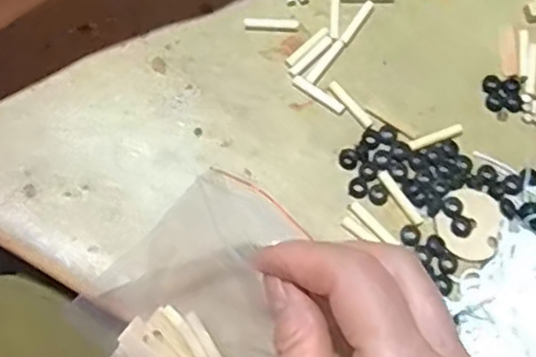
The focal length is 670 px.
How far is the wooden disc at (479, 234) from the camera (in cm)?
32.7
